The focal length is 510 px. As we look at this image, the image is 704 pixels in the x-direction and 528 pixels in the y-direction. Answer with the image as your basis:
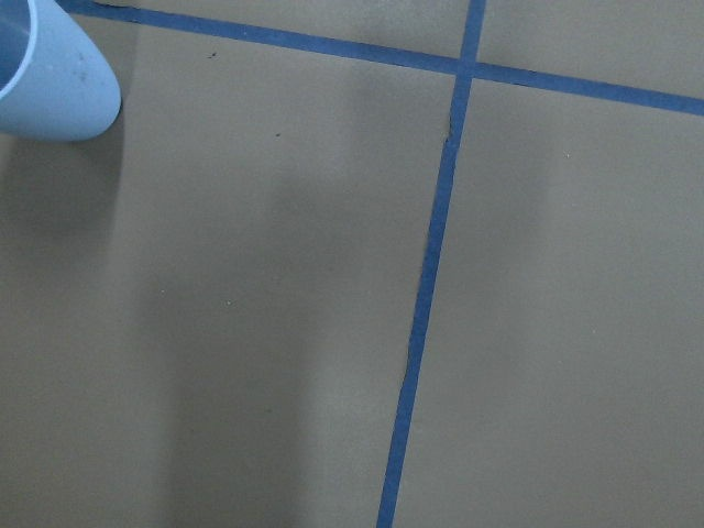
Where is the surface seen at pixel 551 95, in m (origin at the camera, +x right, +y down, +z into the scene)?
(0.124, -0.105, 0.319)

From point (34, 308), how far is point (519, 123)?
333 mm

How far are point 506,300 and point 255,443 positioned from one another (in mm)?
186

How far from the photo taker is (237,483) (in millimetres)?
332

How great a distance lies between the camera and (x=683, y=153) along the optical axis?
1.046ft

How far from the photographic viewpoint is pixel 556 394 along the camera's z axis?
32.5 cm

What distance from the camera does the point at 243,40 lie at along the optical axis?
12.67 inches

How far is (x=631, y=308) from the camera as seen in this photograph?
322mm

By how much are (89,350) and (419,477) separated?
9.04 inches

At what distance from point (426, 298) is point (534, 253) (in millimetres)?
74

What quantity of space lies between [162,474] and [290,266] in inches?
6.33

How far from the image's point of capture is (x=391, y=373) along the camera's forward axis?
32.7 centimetres

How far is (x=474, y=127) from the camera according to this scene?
1.053 feet

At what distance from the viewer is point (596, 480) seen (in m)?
0.33

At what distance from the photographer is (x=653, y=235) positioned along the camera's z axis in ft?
1.05

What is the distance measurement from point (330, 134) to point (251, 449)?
8.24 inches

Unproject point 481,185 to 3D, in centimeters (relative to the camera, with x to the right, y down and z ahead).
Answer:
(8.1, -4.9, 32.2)

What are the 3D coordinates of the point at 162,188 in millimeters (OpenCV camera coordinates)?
(-122, -47, 326)
